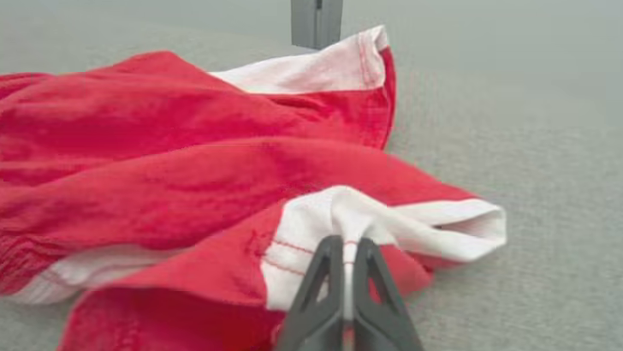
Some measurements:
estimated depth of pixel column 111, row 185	6.1 inches
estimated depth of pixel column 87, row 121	7.6 inches
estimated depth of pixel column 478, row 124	11.2 inches
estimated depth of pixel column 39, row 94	7.7 inches
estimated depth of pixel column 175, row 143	7.9 inches
